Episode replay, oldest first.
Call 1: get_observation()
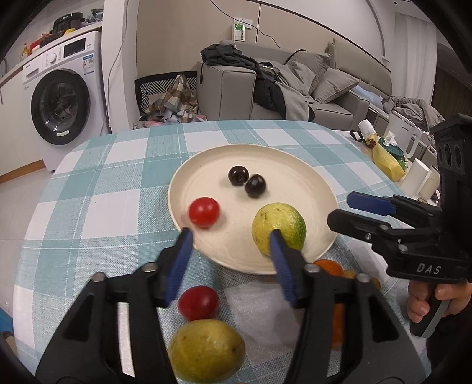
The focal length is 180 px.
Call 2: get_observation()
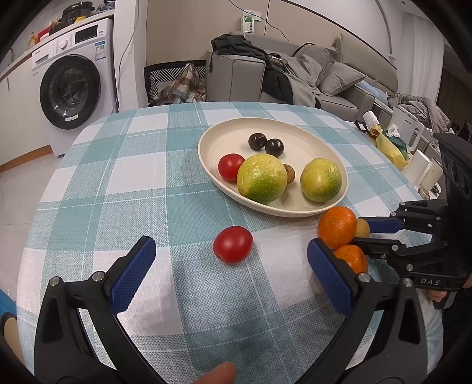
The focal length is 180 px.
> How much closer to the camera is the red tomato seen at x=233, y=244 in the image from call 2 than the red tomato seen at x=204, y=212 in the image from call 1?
1.6 inches
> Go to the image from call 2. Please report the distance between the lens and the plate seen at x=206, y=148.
8.9 inches
